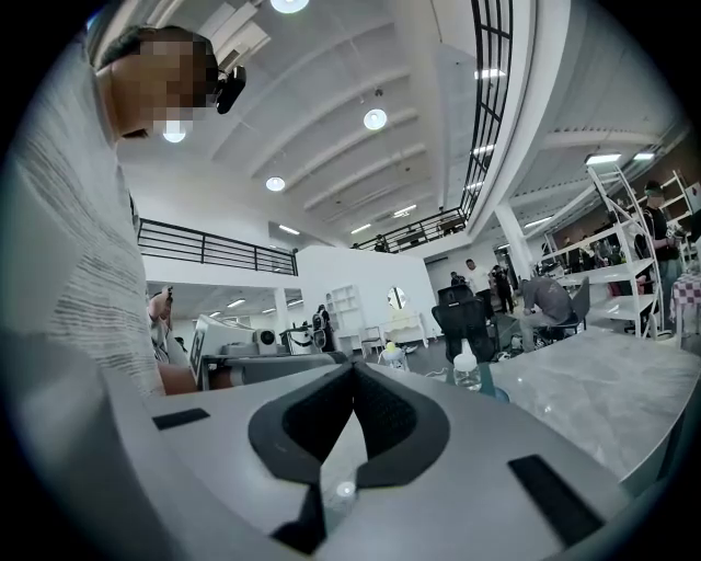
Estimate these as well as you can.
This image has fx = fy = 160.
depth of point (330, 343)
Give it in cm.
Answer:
roughly 404.9 centimetres
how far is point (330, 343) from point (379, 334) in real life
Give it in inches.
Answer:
roughly 51.1 inches
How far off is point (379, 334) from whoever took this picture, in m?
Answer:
roughly 4.183 metres
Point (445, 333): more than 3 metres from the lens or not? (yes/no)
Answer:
no
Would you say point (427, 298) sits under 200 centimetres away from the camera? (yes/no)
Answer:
no
